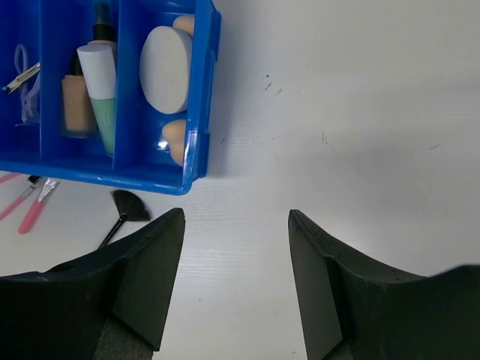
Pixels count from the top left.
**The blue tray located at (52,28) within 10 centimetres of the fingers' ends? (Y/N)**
N

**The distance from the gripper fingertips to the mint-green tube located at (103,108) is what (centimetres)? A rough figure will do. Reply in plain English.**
Straight-line range from the fingertips to the mint-green tube located at (103,108): 22 centimetres.

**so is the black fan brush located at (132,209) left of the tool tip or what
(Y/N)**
Y

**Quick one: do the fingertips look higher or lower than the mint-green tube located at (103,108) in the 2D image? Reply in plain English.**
The fingertips are lower in the 2D image.

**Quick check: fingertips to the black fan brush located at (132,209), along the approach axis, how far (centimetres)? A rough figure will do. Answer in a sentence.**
The gripper's remaining advance to be level with the black fan brush located at (132,209) is 13 centimetres.

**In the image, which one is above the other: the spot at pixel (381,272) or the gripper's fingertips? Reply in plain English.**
In the image, the gripper's fingertips are above the spot at pixel (381,272).

